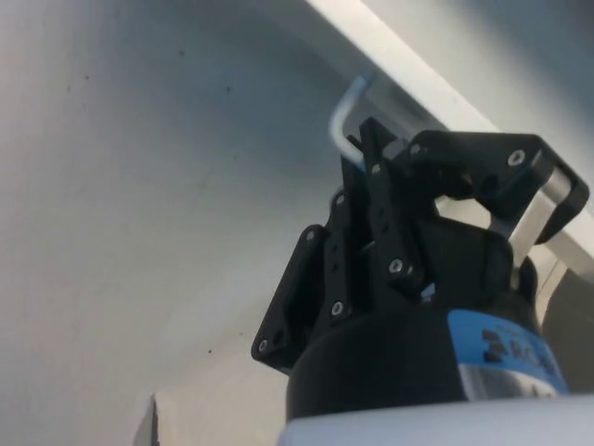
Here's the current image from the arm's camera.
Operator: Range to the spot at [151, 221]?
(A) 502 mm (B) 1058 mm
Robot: (A) 502 mm
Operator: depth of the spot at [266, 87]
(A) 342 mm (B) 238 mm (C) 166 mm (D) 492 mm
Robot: (D) 492 mm
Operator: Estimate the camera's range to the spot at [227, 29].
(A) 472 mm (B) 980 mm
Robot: (A) 472 mm
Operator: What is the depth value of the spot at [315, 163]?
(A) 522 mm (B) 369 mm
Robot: (A) 522 mm
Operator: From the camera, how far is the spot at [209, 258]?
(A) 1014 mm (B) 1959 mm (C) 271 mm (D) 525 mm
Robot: (D) 525 mm
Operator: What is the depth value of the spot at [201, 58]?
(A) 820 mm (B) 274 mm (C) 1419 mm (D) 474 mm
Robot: (D) 474 mm
